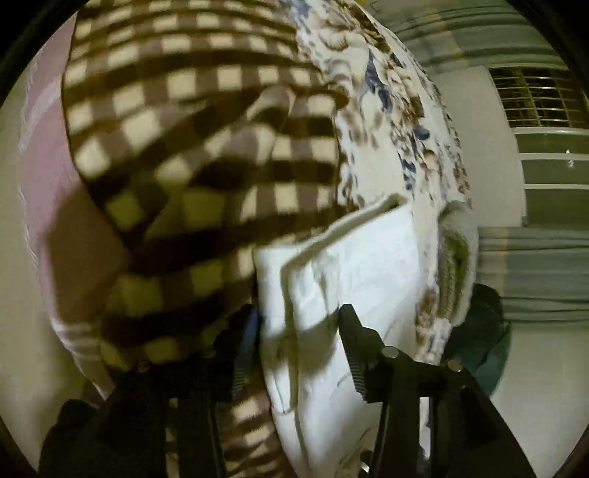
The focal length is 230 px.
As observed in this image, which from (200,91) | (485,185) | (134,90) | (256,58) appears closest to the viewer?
(134,90)

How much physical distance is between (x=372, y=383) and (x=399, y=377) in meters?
0.011

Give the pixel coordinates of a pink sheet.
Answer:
[41,191]

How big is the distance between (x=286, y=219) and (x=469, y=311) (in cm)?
110.0

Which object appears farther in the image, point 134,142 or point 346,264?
point 346,264

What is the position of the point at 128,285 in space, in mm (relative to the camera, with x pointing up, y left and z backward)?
(-16, 72, -77)

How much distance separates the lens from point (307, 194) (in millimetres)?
143

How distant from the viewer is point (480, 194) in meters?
1.235

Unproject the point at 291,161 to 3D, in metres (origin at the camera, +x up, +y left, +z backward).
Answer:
(0.054, 0.003, -0.132)

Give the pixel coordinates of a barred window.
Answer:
(534,96)

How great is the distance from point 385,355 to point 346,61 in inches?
10.23

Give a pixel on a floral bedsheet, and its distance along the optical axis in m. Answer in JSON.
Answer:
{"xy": [387, 110], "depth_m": 0.245}

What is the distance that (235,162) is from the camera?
0.095 m

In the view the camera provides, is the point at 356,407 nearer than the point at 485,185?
Yes

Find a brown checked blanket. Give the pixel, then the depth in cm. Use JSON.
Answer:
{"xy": [191, 121], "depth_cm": 9.3}

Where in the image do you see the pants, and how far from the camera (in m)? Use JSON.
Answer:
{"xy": [350, 265], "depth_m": 0.141}

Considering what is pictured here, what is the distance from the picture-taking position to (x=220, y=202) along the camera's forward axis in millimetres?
97

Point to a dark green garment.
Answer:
[486, 331]

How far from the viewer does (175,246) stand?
0.288 feet

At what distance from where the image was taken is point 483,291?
2.903ft

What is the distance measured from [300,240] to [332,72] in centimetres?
16.2

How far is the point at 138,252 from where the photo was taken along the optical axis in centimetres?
7.9

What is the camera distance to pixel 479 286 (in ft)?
3.060
